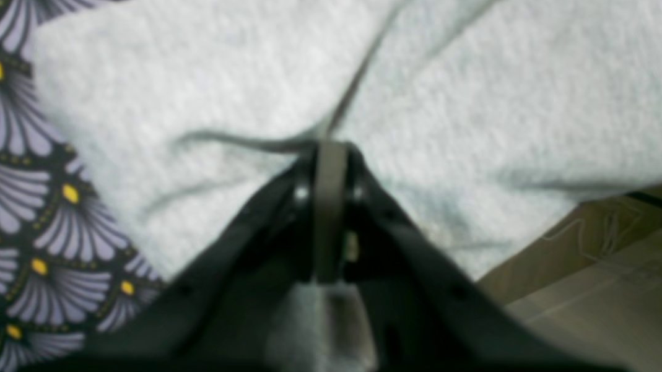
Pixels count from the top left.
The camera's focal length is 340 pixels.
Question: What's the range from the camera to the shirt seen at x=445, y=64?
A. 17 cm
B. 12 cm
Answer: B

Question: Which object has the greater depth, the spot at x=537, y=69 or the spot at x=339, y=17?
A. the spot at x=537, y=69
B. the spot at x=339, y=17
Answer: A

Question: Tell me how far into the scene the spot at x=492, y=31 sits, measured from the camera.
A. 26 cm
B. 57 cm
C. 12 cm
Answer: C

Question: Depth comparison between the spot at x=16, y=344 and the spot at x=585, y=137: which is farther?
A. the spot at x=585, y=137
B. the spot at x=16, y=344
Answer: A

Question: Give me the depth of the spot at x=190, y=29.
A. 18 cm
B. 10 cm
Answer: B

